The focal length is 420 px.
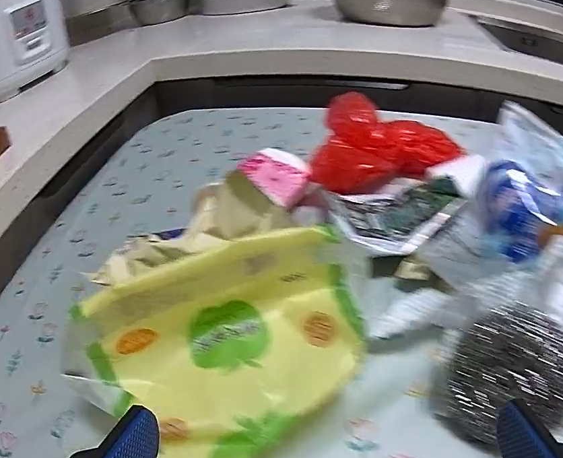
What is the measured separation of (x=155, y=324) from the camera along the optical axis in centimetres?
21.0

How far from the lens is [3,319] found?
29.9cm

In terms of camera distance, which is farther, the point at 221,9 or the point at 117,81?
the point at 221,9

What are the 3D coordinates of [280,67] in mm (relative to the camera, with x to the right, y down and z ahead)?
(-6, -238, 578)

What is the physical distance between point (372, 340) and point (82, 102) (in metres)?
0.455

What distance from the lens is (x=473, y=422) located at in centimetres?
18.1

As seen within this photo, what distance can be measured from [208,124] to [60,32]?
0.387m

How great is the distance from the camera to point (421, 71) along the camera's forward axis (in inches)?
21.27

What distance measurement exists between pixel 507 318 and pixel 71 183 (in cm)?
45.6

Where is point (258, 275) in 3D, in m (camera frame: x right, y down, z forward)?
(-0.012, 0.025, 0.225)

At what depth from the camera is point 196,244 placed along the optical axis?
9.65 inches

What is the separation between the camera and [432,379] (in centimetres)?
22.4

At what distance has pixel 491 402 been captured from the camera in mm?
174

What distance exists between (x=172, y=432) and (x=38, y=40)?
685mm

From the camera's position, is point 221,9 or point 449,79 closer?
point 449,79

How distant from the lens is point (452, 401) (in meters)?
0.190

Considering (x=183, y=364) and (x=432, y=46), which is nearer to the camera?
(x=183, y=364)

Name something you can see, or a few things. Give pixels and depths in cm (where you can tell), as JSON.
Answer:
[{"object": "pink box", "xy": [275, 175], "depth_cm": 34.1}, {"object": "blue-white snack bag", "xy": [523, 194], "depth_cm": 20.7}, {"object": "steel scourer", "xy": [511, 378], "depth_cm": 17.0}, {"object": "yellow wipes pack", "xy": [221, 343], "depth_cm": 21.9}, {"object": "rice cooker", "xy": [6, 34]}, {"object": "red plastic bag", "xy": [377, 148], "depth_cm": 34.0}]
